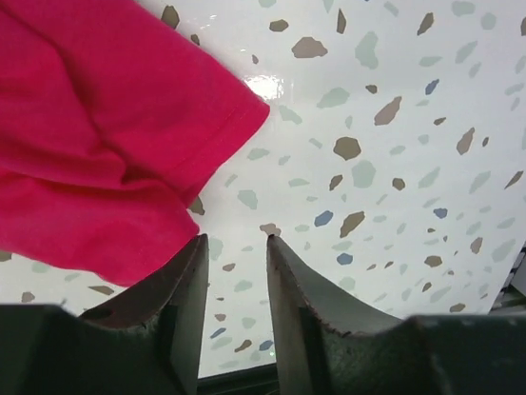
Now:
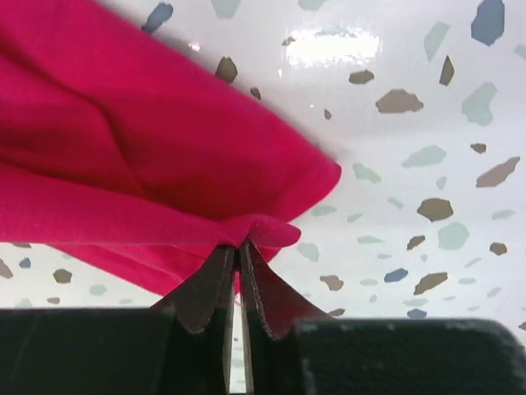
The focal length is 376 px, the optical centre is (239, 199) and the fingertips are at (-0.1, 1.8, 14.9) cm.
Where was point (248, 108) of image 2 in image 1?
[191, 47]
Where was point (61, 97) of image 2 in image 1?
[20, 34]
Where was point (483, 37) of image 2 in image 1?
out of view
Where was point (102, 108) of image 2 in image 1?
[58, 48]
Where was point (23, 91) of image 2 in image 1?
out of view
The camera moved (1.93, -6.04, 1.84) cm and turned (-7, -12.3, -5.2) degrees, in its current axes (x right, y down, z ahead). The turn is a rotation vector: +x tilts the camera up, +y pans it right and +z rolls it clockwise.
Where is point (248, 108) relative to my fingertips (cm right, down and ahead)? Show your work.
Match in image 1: (191, 47)
Lens distortion: small
Without the rotation = (191, 47) rotated by (7, 12.3, 5.2) degrees = (289, -10)
Disparity in y = -10 - 108 = -118 px
Pixels from centre = -10 - 199 = -209 px
Depth = (focal length * move down - pixels from centre * move ahead) / disparity = (376 * (-6.04) - (-209) * 1.84) / (-118) = (-2271.04 - (-384.56)) / (-118) = -1886.48 / (-118) = 16.0 cm
Right of the camera = (x - centre x) * depth / focal length = (248 - 239) * 16.0 / 376 = 0.4 cm
Down from the camera = (y - centre y) * depth / focal length = (108 - 199) * 16.0 / 376 = -3.9 cm
Offset = (right, down, depth) - fingertips = (0.4, -3.9, 16.0) - (-0.1, 1.8, 14.9) = (0.5, -5.7, 1.1) cm
Is that point where the fingertips would close? no
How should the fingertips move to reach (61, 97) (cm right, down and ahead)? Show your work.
Match in image 1: (20, 34)
Lens distortion: small
Without the rotation = (20, 34) rotated by (7, 12.3, 5.2) degrees = (124, -21)
Disparity in y = -21 - 97 = -118 px
Pixels from centre = -21 - 199 = -220 px
Depth = (focal length * move down - pixels from centre * move ahead) / disparity = (376 * (-6.04) - (-220) * 1.84) / (-118) = (-2271.04 - (-404.8)) / (-118) = -1866.24 / (-118) = 15.8 cm
Right of the camera = (x - centre x) * depth / focal length = (61 - 239) * 15.8 / 376 = -7.5 cm
Down from the camera = (y - centre y) * depth / focal length = (97 - 199) * 15.8 / 376 = -4.3 cm
Offset = (right, down, depth) - fingertips = (-7.5, -4.3, 15.8) - (-0.1, 1.8, 14.9) = (-7.4, -6.1, 0.9) cm
Is that point where the fingertips would close? no
